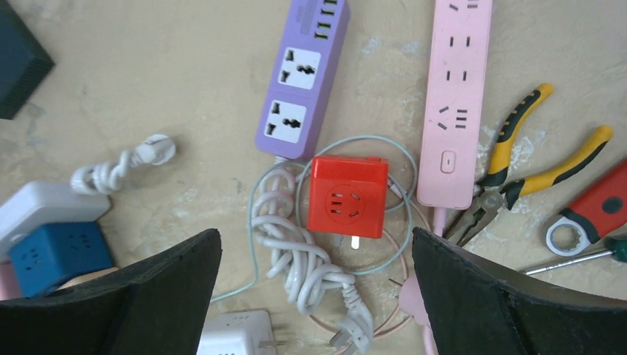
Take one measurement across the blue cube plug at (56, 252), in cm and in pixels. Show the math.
Actual span ≈ 6.2 cm
Opposite edges: (45, 225), (69, 280)
Span in the image = √((69 − 45)² + (280 − 225)²) = 60 px
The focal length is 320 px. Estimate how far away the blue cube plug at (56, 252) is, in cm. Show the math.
Depth = focal length × actual span / span in the image = 320 × 6.2 / 60 = 33.1 cm
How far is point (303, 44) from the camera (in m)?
0.286
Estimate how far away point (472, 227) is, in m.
0.278
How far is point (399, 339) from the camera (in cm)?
30.2
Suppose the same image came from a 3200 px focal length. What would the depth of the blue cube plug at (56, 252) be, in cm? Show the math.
Depth = focal length × actual span / span in the image = 3200 × 6.2 / 60 = 330.7 cm
